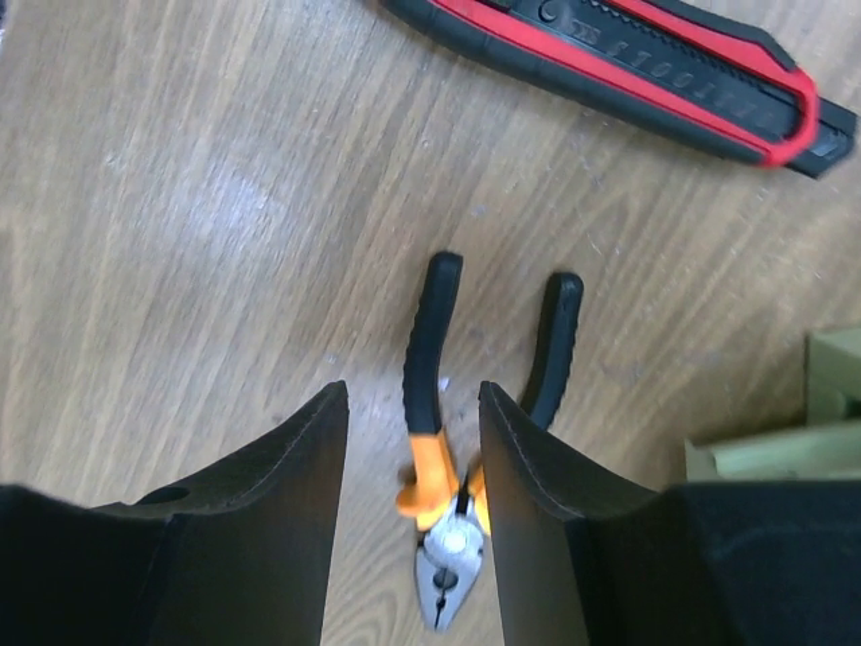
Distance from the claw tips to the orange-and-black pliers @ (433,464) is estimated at 4.0 cm.
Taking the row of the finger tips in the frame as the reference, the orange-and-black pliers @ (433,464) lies below it.
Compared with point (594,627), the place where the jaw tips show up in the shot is higher.
